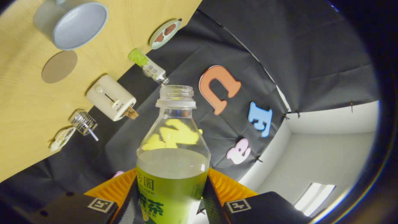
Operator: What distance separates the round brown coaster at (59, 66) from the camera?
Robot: 18.5 centimetres
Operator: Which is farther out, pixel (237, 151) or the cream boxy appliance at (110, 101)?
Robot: pixel (237, 151)
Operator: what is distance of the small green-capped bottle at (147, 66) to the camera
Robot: 52.7 centimetres
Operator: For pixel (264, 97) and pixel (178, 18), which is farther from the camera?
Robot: pixel (264, 97)
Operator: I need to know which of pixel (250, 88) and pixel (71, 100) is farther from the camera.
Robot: pixel (250, 88)
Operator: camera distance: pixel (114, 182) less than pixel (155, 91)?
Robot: yes
